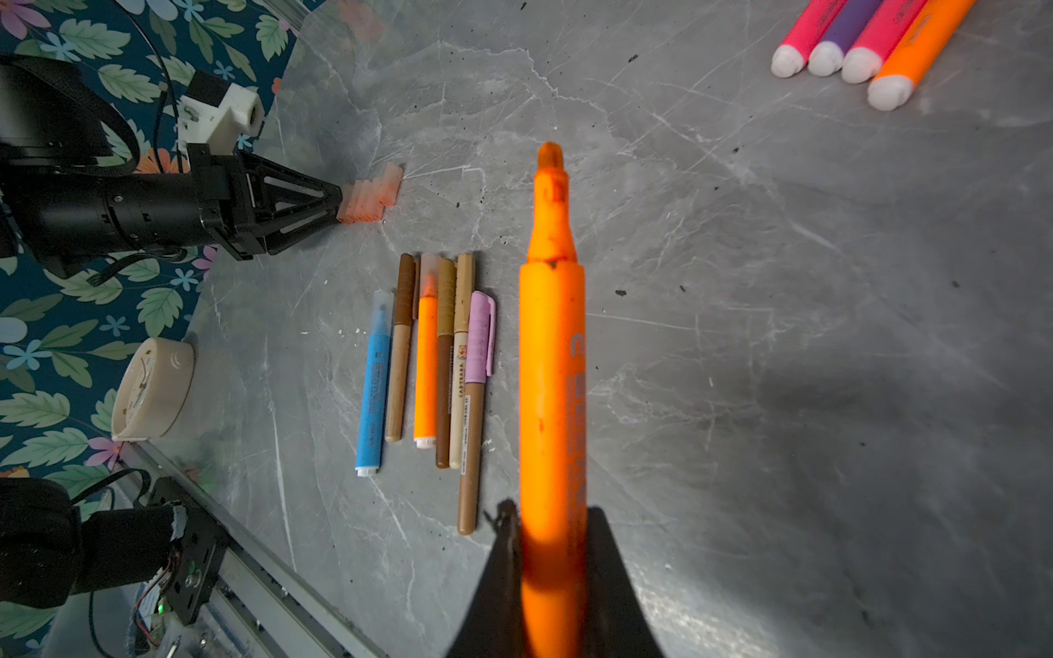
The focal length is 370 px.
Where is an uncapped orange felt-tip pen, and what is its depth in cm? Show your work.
Pixel: (552, 352)
Edge pixels: (520, 400), (585, 399)
Apparent size = √((585 − 520)² + (400 − 399)²) = 65 px
Actual size ≈ 1.3 cm
Depth = focal length × actual size / apparent size = 370 × 1.3 / 65 = 7.4 cm
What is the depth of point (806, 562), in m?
0.139
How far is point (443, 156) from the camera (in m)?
0.324
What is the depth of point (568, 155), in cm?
25.0
